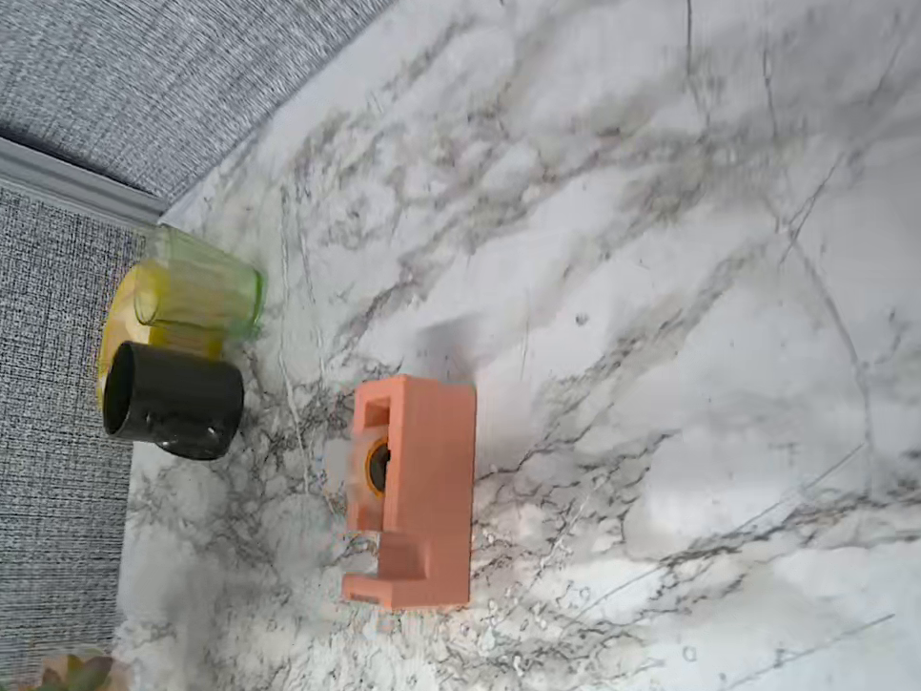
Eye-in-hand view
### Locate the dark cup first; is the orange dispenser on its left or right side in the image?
Right.

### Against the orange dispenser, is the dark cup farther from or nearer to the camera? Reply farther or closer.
Farther.

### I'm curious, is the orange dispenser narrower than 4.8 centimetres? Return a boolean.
False

